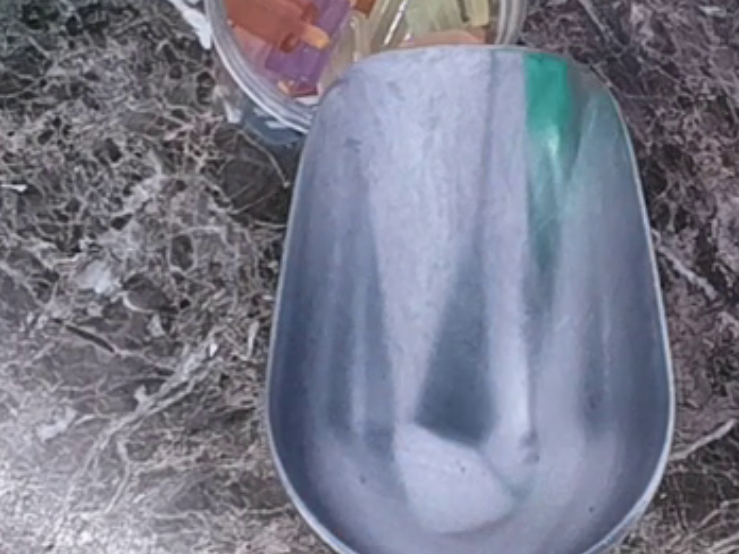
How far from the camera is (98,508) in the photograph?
0.223 m

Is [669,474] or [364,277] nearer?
[364,277]

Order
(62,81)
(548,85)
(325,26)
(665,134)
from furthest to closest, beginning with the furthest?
(665,134), (62,81), (325,26), (548,85)

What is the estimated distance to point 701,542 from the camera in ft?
0.889

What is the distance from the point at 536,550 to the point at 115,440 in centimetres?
17.1

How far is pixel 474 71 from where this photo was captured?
12.5 centimetres

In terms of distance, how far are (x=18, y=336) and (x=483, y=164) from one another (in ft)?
0.553

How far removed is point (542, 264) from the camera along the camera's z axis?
0.109 metres

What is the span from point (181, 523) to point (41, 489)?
0.048m

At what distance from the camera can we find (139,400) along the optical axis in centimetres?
22.4

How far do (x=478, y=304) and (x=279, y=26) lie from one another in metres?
0.102

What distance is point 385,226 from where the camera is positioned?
0.114m

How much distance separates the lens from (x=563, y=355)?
10.3 centimetres

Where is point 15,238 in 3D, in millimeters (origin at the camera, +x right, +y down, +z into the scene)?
(-113, -11, 214)

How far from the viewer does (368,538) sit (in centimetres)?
9.0

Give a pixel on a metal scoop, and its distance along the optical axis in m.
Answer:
[472,308], 0.107 m

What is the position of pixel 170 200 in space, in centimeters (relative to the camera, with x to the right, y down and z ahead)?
(-6.3, -2.4, 22.4)

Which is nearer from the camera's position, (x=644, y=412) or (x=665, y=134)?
(x=644, y=412)
